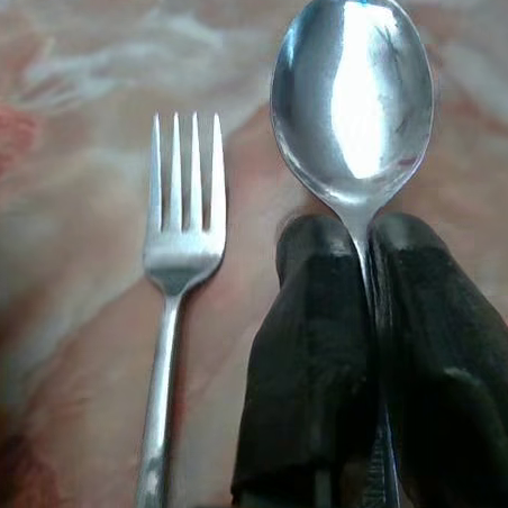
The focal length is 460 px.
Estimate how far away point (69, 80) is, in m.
0.171
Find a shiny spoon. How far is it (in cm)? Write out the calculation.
Location: (353, 79)
Edge pixels: (272, 119), (418, 166)
Apparent span = √((418 − 272)² + (166 − 119)²) = 153 px
Physical span ≈ 4.2 cm
Distance = focal length × physical span ÷ apparent span = 460 × 4.2 ÷ 153 = 12.6 cm
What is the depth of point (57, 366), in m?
0.112
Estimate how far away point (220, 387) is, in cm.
10.8
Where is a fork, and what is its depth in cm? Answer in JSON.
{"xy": [177, 264], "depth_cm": 12.1}
